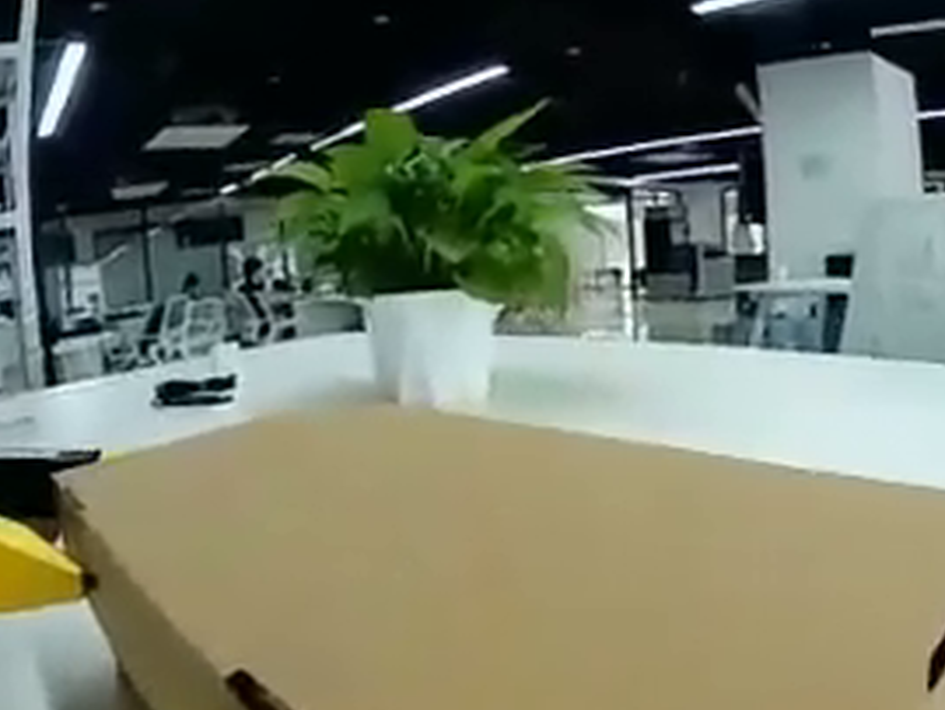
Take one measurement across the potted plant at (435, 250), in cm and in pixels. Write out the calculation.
Real size ≈ 26.4 cm
Opposite edges: (362, 295), (568, 169)
Apparent size = √((568 − 362)² + (295 − 169)²) = 241 px
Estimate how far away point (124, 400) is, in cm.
105.1
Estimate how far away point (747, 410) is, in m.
0.699
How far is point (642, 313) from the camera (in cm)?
527.6
